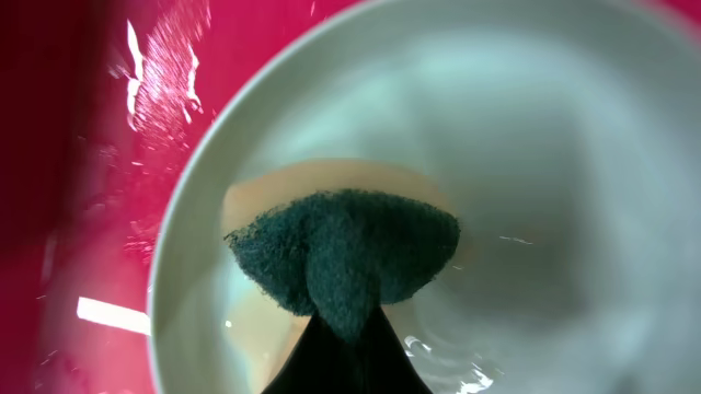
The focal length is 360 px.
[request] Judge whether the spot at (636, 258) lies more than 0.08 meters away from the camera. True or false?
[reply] True
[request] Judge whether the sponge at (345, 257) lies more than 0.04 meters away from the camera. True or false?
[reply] True
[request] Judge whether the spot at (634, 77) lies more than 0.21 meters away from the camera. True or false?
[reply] False
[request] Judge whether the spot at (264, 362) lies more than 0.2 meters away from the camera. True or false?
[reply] False
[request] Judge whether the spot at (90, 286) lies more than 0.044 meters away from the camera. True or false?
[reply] True
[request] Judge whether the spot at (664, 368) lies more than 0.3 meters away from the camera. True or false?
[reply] False
